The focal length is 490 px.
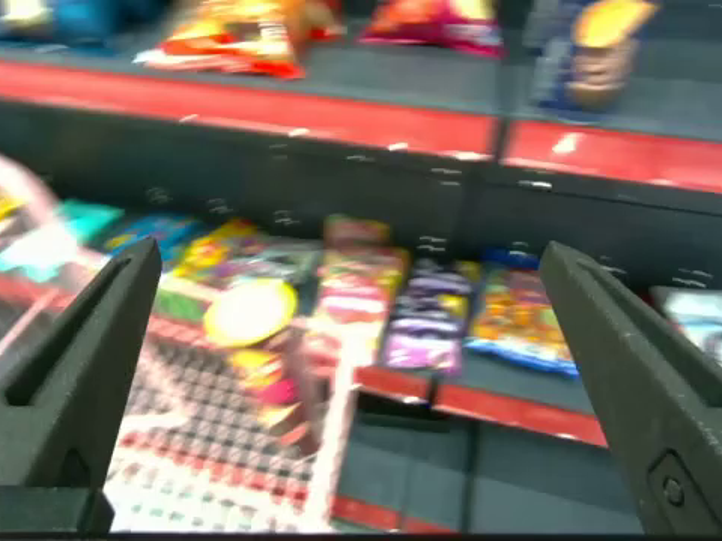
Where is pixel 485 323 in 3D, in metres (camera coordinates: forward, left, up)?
(0.768, -0.189, -0.082)

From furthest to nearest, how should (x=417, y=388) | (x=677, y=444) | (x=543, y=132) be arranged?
(x=417, y=388), (x=543, y=132), (x=677, y=444)

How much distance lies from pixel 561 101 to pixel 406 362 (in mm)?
412

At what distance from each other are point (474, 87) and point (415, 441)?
79.7 centimetres

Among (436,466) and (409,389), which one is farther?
(436,466)

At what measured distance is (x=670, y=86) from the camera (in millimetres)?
510

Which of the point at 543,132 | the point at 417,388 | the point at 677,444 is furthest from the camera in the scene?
the point at 417,388

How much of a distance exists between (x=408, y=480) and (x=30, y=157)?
107.2 centimetres

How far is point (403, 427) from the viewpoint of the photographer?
1088mm

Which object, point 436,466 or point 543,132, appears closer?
point 543,132

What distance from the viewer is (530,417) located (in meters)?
0.72

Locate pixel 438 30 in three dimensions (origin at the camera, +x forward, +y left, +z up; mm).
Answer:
(592, -91, 285)

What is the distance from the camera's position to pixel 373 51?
557mm

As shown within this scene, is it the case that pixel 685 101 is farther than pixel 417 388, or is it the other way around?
pixel 417 388

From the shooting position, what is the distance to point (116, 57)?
54.9cm

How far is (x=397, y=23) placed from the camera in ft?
1.96

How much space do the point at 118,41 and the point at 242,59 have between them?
0.20 meters

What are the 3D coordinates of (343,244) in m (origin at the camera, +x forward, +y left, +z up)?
(0.928, 0.034, 0.050)

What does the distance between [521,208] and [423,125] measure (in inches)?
17.10

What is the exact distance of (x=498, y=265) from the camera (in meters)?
0.86

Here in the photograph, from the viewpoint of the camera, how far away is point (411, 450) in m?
1.06

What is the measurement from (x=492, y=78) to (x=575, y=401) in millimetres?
458

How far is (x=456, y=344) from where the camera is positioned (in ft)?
2.47
